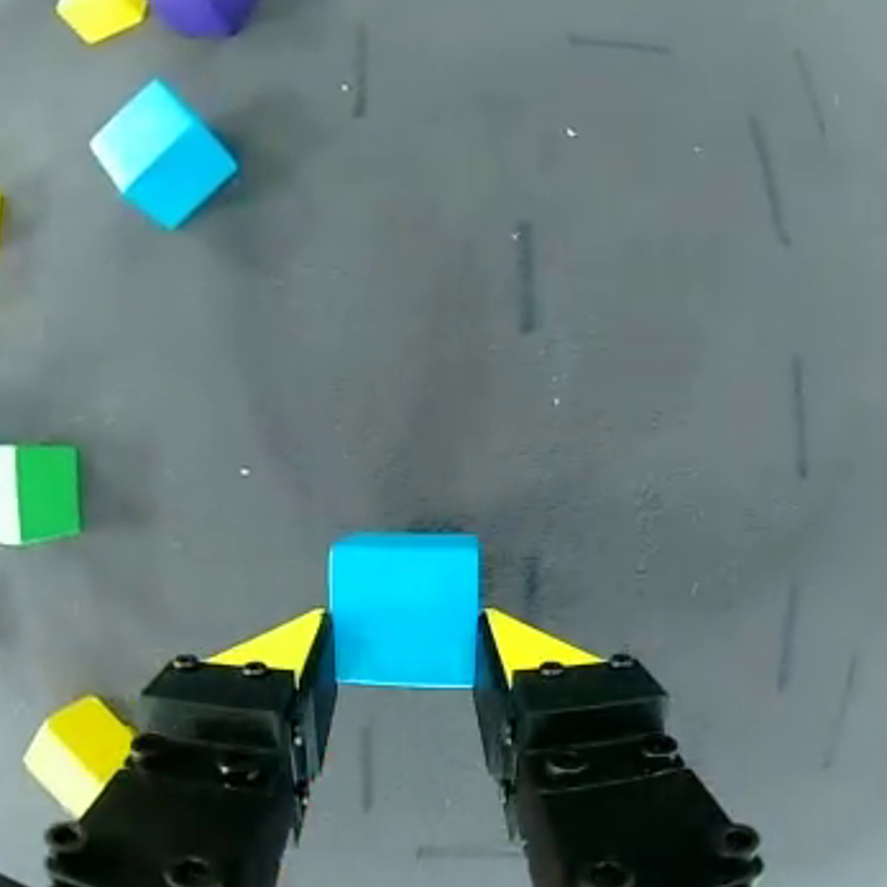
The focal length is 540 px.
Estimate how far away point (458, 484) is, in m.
0.140
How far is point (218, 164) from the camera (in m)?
0.143
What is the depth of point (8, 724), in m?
0.158
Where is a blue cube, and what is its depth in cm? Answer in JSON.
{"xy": [402, 591], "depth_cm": 10.1}
